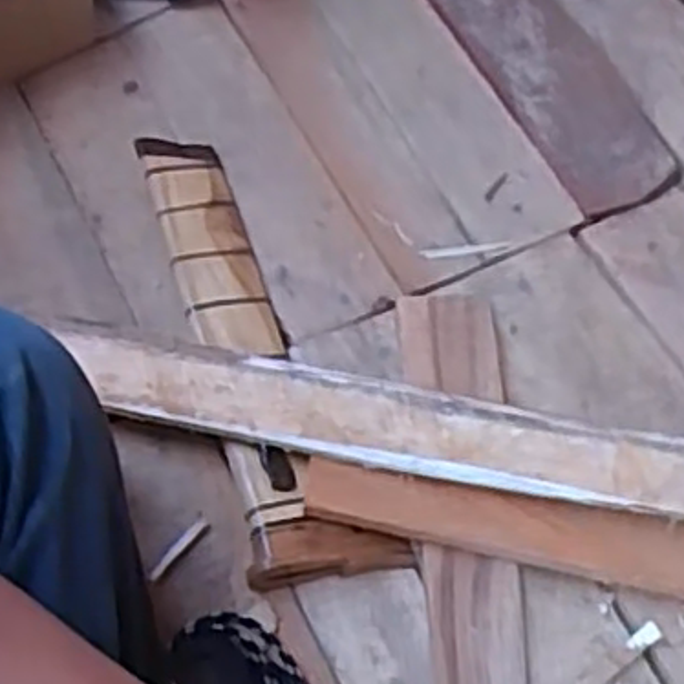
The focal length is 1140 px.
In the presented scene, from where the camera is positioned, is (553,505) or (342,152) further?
(342,152)

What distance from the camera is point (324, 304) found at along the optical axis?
77.9cm

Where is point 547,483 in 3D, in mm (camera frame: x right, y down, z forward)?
(116, 81, 658)

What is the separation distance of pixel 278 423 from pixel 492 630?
170 millimetres

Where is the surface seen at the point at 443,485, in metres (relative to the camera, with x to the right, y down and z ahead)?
(0.058, 0.083, 0.666)

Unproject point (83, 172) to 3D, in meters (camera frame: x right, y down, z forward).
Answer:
(-0.189, -0.124, 0.827)

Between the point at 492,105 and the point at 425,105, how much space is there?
50mm

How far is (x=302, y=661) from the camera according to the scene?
2.116 feet

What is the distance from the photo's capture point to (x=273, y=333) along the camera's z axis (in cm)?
75.7

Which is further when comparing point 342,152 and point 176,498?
point 342,152

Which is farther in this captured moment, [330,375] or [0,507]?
[330,375]

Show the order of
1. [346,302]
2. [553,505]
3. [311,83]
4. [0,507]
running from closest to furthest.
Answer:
1. [0,507]
2. [553,505]
3. [346,302]
4. [311,83]

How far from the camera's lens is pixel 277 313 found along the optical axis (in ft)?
2.540

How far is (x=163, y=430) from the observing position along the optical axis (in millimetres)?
721

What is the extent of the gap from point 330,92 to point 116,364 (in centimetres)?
29.6

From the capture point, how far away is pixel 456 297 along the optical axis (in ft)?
2.509

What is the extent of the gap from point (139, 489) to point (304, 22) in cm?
40.8

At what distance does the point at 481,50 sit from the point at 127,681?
62.1 cm

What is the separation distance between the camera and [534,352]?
0.769 metres

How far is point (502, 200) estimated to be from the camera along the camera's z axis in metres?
0.824

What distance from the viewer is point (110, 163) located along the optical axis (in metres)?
0.829

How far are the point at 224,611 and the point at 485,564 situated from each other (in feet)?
0.507

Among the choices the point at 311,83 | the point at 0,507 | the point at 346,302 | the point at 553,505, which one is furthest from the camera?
the point at 311,83
